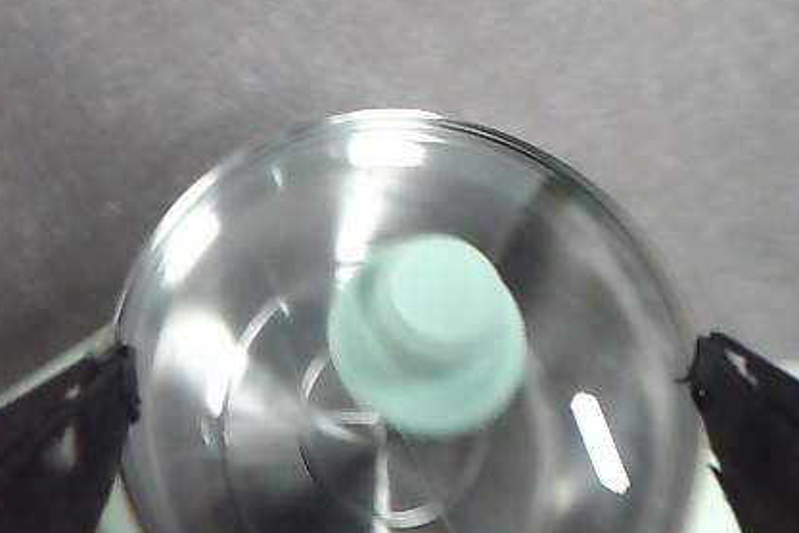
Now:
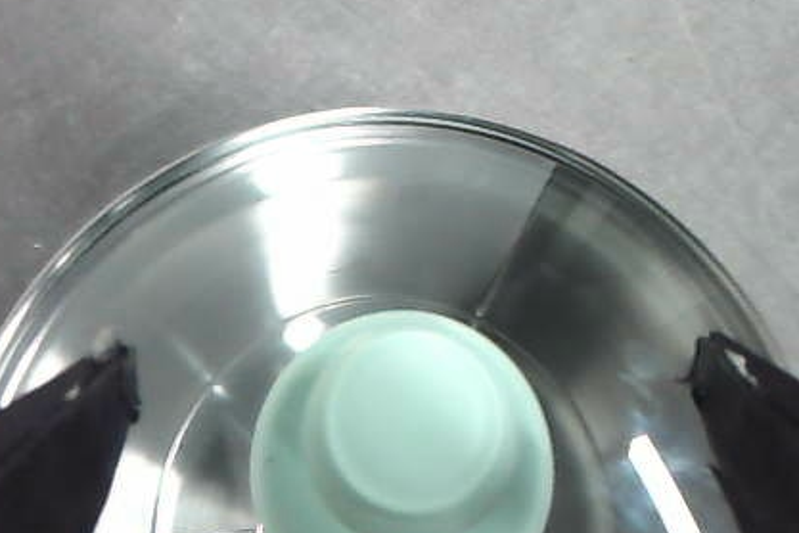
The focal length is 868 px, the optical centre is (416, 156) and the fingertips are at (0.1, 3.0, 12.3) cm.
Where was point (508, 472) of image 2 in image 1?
[499, 334]
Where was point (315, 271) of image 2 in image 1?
[360, 232]
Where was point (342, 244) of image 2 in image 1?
[381, 215]
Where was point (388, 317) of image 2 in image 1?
[428, 237]
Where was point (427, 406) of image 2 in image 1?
[454, 283]
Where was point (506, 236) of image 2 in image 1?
[506, 225]
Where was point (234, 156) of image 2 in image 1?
[314, 136]
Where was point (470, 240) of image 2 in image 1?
[477, 224]
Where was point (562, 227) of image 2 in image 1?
[549, 224]
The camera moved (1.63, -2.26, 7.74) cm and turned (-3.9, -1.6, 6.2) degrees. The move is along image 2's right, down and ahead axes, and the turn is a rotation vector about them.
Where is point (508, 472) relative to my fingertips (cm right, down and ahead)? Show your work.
Match in image 1: (499, 334)
Lens distortion: small
Corrected for the turn = (499, 334) rotated by (3.9, 1.6, -6.2) degrees = (538, 263)
Shift in y = 263 - 472 = -209 px
Pixels from centre = 263 - 156 = 107 px
Depth = (focal length * move down - pixels from centre * move ahead) / shift = (868 * (-2.26) - 107 * 7.74) / (-209) = (-1961.68 - 828.18) / (-209) = -2789.86 / (-209) = 13.3 cm
Right of the camera = (x - centre x) * depth / focal length = (508 - 416) * 13.3 / 868 = 1.4 cm
Down from the camera = (y - centre y) * depth / focal length = (472 - 156) * 13.3 / 868 = 4.8 cm
From the fingertips = (right, down, depth) - fingertips = (1.4, 4.8, 13.3) - (0.1, 3.0, 12.3) = (1.3, 1.8, 1.0) cm
Would closing now pinch that exact spot? no
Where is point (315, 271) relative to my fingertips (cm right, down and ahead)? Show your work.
Match in image 1: (360, 232)
Lens distortion: small
Corrected for the turn = (360, 232) rotated by (3.9, 1.6, -6.2) degrees = (390, 177)
Shift in y = 177 - 271 = -94 px
Pixels from centre = 177 - 156 = 21 px
Depth = (focal length * move down - pixels from centre * move ahead) / shift = (868 * (-2.26) - 21 * 7.74) / (-94) = (-1961.68 - 162.54) / (-94) = -2124.22 / (-94) = 22.6 cm
Right of the camera = (x - centre x) * depth / focal length = (315 - 416) * 22.6 / 868 = -2.6 cm
Down from the camera = (y - centre y) * depth / focal length = (271 - 156) * 22.6 / 868 = 3.0 cm
From the fingertips = (right, down, depth) - fingertips = (-2.6, 3.0, 22.6) - (0.1, 3.0, 12.3) = (-2.7, 0.0, 10.3) cm
Would closing now pinch that exact spot? no
